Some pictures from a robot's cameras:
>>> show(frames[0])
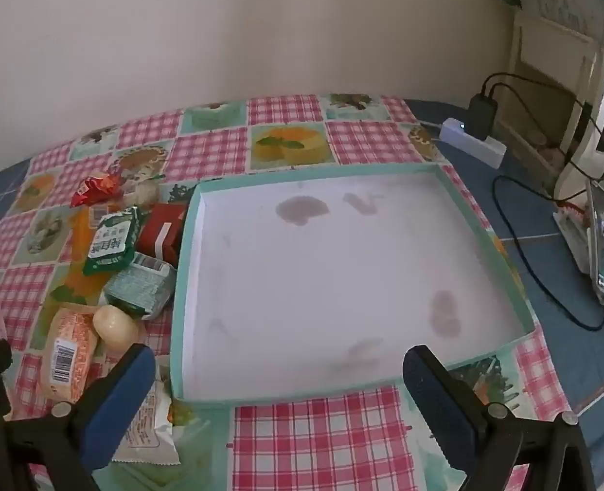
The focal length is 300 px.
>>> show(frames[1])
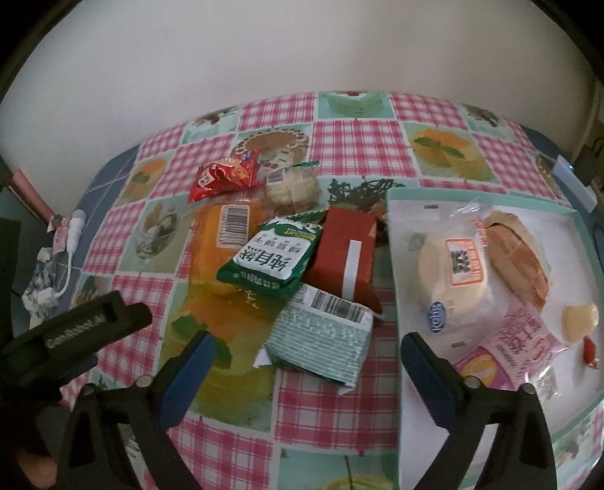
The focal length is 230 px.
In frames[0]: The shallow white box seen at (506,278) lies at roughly 23.0 cm from the camera.
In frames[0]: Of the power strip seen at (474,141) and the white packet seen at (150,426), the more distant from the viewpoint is the power strip.
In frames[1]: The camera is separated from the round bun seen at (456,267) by 11.7 cm.
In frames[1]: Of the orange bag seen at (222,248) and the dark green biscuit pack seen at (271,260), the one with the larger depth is the orange bag.
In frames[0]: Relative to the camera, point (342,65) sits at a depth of 48.8 cm.
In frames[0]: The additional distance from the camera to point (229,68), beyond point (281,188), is 14.1 cm.
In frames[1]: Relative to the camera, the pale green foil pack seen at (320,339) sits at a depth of 13.2 cm.
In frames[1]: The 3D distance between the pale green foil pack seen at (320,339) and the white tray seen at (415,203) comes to 11.8 cm.
